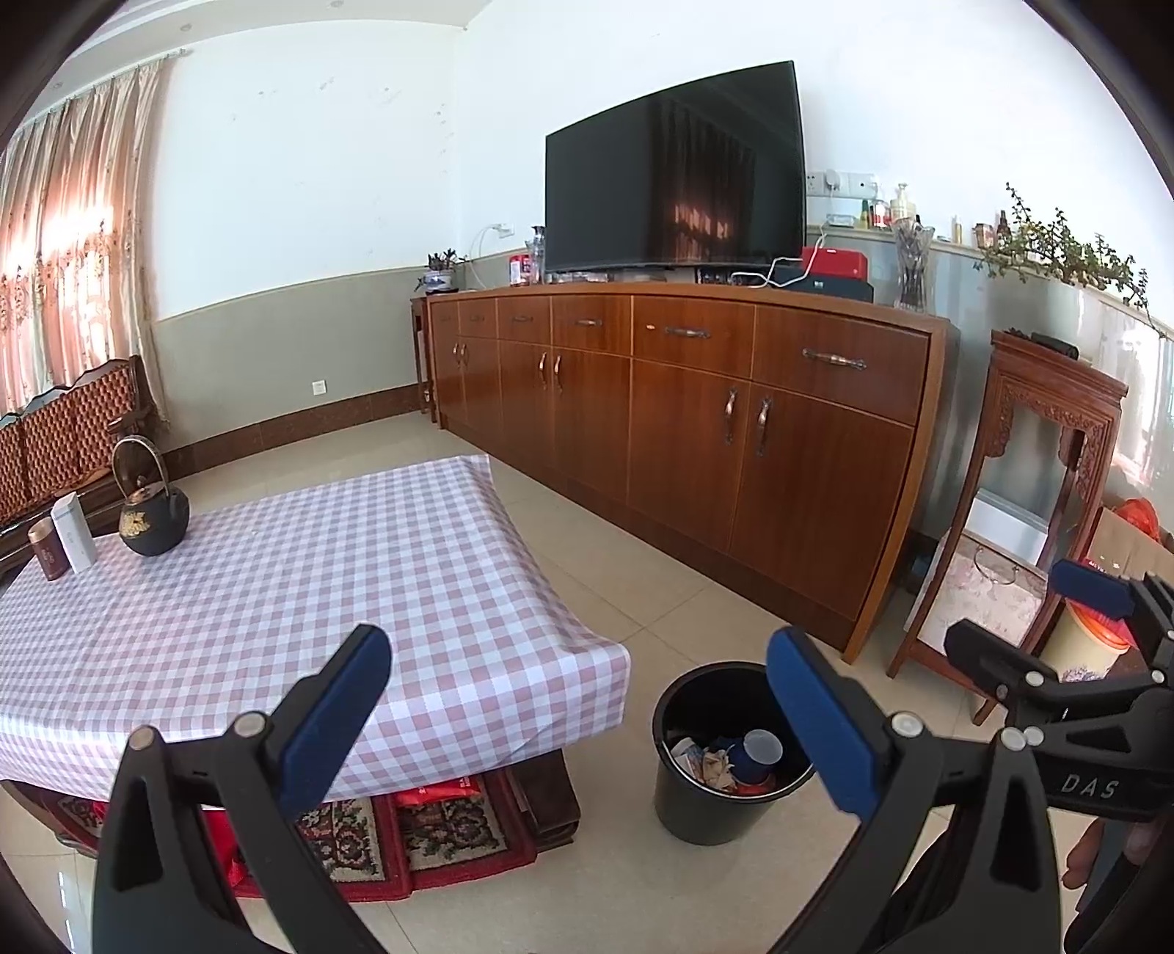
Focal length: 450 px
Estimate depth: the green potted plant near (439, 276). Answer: 94.5 inches.
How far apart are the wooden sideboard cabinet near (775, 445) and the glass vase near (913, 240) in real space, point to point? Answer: 25.4 inches.
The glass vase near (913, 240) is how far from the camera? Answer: 27.3 inches.
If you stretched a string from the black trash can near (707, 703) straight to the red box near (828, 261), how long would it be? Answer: 35.9 inches.
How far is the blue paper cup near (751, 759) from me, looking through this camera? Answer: 21.0 inches.
